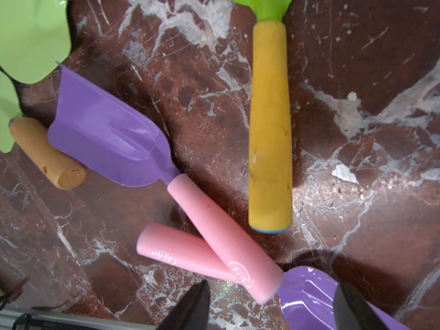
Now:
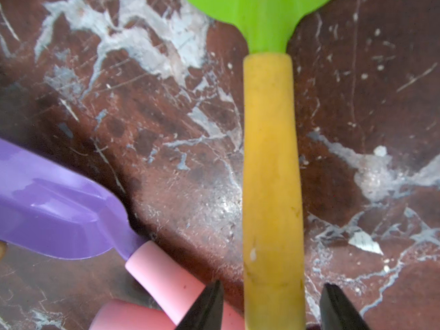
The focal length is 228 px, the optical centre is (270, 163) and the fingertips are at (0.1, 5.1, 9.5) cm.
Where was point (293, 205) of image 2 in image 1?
[283, 125]
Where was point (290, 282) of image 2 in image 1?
[279, 179]
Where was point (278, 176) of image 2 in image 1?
[272, 103]
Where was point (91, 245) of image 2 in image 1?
[144, 176]
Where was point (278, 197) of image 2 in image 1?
[272, 117]
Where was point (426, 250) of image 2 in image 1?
[392, 179]
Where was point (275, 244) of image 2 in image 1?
[269, 150]
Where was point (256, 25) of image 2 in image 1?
[261, 4]
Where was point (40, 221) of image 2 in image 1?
[111, 155]
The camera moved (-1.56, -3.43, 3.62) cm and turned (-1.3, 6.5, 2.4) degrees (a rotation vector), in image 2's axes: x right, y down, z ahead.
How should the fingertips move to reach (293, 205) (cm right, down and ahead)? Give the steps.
Match in image 1: (283, 125)
Lens distortion: small
Without the rotation = (283, 125) rotated by (1.3, -6.5, -2.4) degrees = (255, 120)
Parallax in y = 120 - 205 = -85 px
Pixels from centre = 120 - 163 = -43 px
Depth = (focal length * move down - pixels from centre * move ahead) / parallax = (228 * (-3.43) - (-43) * 3.62) / (-85) = (-782.04 - (-155.66)) / (-85) = -626.38 / (-85) = 7.4 cm
Right of the camera = (x - centre x) * depth / focal length = (293 - 270) * 7.4 / 228 = 0.7 cm
Down from the camera = (y - centre y) * depth / focal length = (205 - 163) * 7.4 / 228 = 1.4 cm
From the fingertips = (right, down, depth) - fingertips = (0.7, 1.4, 7.4) - (0.1, 5.1, 9.5) = (0.6, -3.7, -2.1) cm
Between the fingers? no
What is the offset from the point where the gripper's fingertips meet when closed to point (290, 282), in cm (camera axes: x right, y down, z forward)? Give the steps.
Match in image 1: (279, 179)
Lens distortion: small
Without the rotation = (279, 179) rotated by (1.3, -6.5, -2.4) degrees = (254, 174)
Parallax in y = 174 - 282 = -108 px
Pixels from centre = 174 - 163 = 11 px
Depth = (focal length * move down - pixels from centre * move ahead) / parallax = (228 * (-3.43) - 11 * 3.62) / (-108) = (-782.04 - 39.82) / (-108) = -821.86 / (-108) = 7.6 cm
Right of the camera ≈ 0.7 cm
Down from the camera ≈ 3.7 cm
From the fingertips = (right, down, depth) - fingertips = (0.7, 3.7, 7.6) - (0.1, 5.1, 9.5) = (0.6, -1.4, -1.9) cm
Between the fingers? no
